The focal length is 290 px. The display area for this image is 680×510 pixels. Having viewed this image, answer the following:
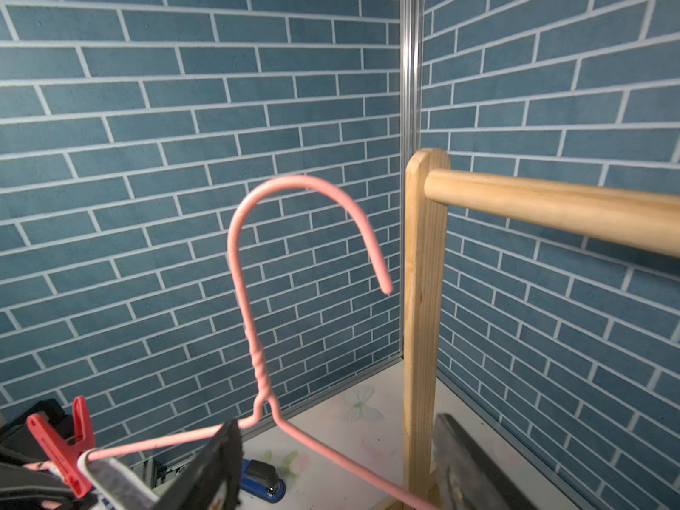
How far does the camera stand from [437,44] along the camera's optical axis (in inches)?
23.27

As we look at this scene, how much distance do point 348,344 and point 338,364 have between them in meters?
0.06

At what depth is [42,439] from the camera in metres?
0.18

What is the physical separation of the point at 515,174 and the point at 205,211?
22.16 inches

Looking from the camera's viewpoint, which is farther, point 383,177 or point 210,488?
point 383,177

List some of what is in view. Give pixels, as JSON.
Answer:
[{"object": "pink hanger", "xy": [259, 371]}]

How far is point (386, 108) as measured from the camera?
65.4cm

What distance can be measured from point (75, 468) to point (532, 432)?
763mm

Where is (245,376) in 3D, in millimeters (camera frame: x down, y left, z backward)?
(277, 233, -684)

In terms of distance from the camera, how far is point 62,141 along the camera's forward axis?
41.1cm

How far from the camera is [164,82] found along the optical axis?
17.72 inches

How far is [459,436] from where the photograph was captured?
80 millimetres

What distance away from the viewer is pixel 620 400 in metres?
0.46

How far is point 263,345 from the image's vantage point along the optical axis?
0.68 m

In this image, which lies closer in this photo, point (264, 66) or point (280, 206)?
point (264, 66)

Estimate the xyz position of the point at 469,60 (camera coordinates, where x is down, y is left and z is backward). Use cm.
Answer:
(-32.9, -23.5, -54.1)

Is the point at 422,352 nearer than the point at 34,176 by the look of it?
Yes

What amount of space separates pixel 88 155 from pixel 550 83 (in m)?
0.70
